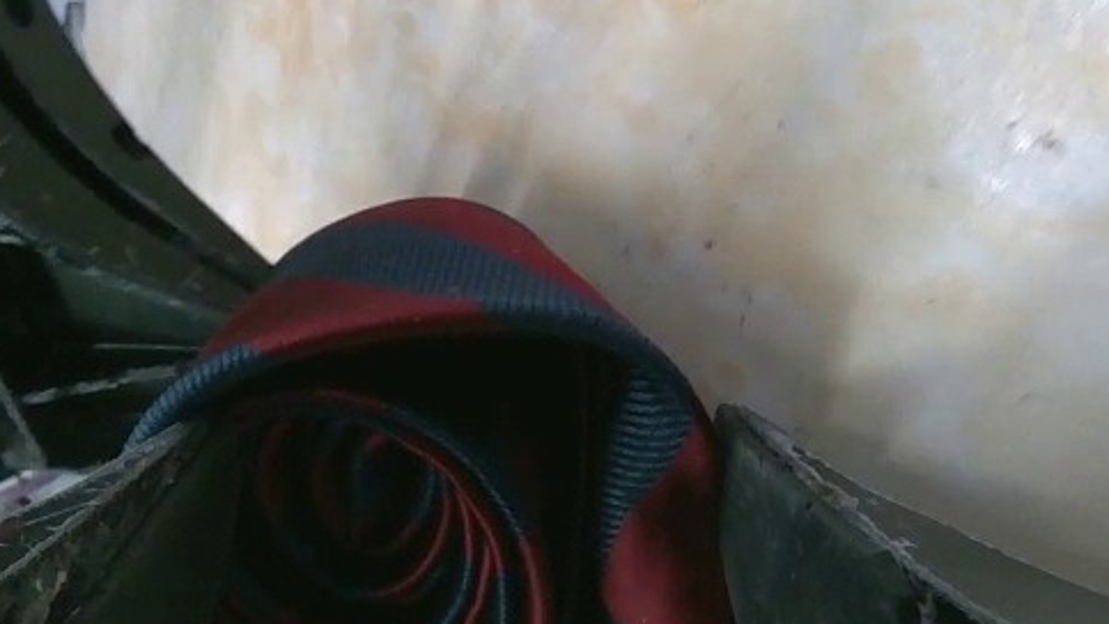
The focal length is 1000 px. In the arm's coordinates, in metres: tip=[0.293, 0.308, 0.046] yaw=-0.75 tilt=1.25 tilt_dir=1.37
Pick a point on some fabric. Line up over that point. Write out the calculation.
Fabric: at (476, 593)
Going straight down, the gripper lands at: (474, 432)
Gap right in the picture: about -0.013 m
Gap up in the picture: about -0.027 m
Picture right, in the arm's axes = (cos(yaw), sin(yaw)) = (cos(-0.75), sin(-0.75)) = (0.732, -0.682)
Picture up, in the arm's axes = (-sin(yaw), cos(yaw)) = (0.682, 0.732)
Move = gap right * picture right + gap up * picture up = -0.013 * (0.732, -0.682) + (-0.027) * (0.682, 0.732) = (-0.028, -0.011) m
Goal = tip + move = (0.293, 0.308) + (-0.028, -0.011) = (0.265, 0.297) m
Length of the move = sqrt((-0.028)^2 + (-0.011)^2) = 0.030 m
Already lined up (within 0.02 m)? 0.030 >= 0.02, so no
